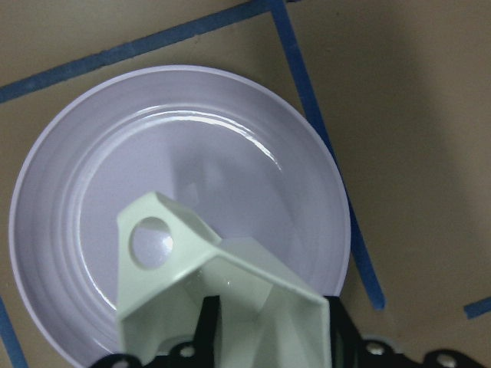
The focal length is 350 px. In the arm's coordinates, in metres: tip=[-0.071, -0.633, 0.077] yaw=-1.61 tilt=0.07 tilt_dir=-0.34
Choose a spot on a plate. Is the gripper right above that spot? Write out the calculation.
Plate: at (200, 136)
Spot straight below the gripper: (264, 267)
Offset right in the image ≈ -0.039 m
Offset up in the image ≈ 0.088 m
Image right, in the arm's axes = (cos(yaw), sin(yaw)) = (cos(-1.61), sin(-1.61)) = (-0.039, -0.999)
Image up, in the arm's axes = (-sin(yaw), cos(yaw)) = (0.999, -0.039)
Move = offset right × image right + offset up × image up = -0.039 × (-0.039, -0.999) + 0.088 × (0.999, -0.039) = (0.089, 0.036) m
New position = tip + move = (-0.071, -0.633) + (0.089, 0.036) = (0.018, -0.597) m
Length of the move = √(0.089² + 0.036²) = 0.096 m
Lined up (within 0.02 m)? 0.096 ≥ 0.02, so no
